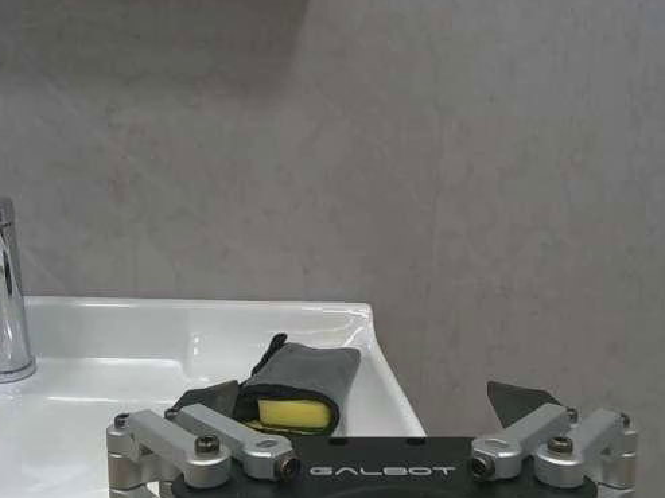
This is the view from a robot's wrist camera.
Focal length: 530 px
> What's the 3D distance the spot at (286, 4) to the spot at (397, 69) in centimetres?
15 cm
> Need depth of the spot at (113, 217) from the camera. (in centimetres)
62 cm
> The spot at (59, 312) is how far from the camera in centimetres?
61 cm
> Depth reading at the spot at (291, 182) in centimetres?
64 cm
> How far off is the spot at (228, 172) from the spot at (113, 217) in centimetres?
14 cm
> For this image, determine the depth of the spot at (205, 226). (in centimetres)
64 cm
